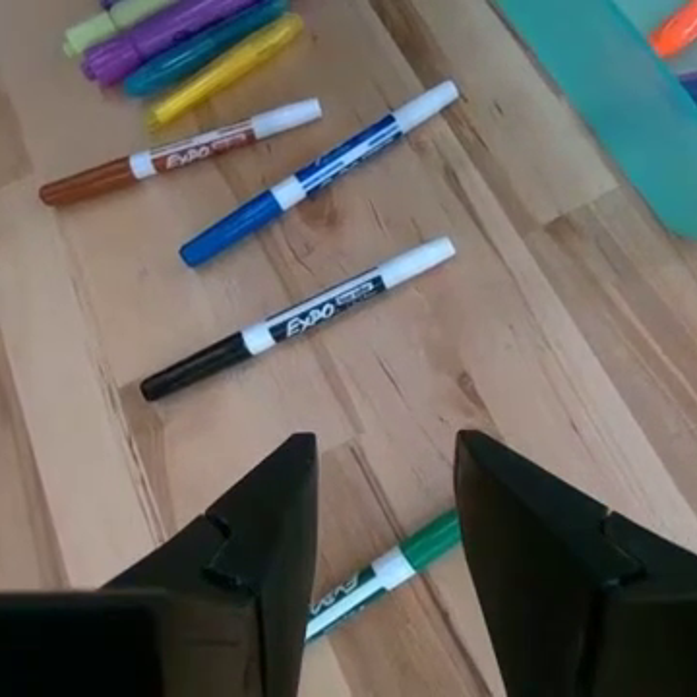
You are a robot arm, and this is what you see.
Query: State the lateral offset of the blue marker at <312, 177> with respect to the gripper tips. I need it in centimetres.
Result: 1.9 centimetres left
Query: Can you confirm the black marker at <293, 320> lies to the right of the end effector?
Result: no
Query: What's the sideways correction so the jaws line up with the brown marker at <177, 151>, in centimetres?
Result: 8.0 centimetres left
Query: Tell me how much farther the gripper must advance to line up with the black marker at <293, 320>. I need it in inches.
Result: 5.5 inches
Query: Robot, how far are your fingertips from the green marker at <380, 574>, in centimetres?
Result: 12.1 centimetres
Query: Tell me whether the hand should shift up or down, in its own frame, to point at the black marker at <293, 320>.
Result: down
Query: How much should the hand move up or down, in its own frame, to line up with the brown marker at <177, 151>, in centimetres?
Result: 4.0 centimetres up
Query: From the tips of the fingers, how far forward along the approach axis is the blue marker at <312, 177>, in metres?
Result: 0.174 metres
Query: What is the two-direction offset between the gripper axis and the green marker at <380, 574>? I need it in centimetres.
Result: 0.6 centimetres right, 9.2 centimetres down
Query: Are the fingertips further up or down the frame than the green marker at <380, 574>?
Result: up
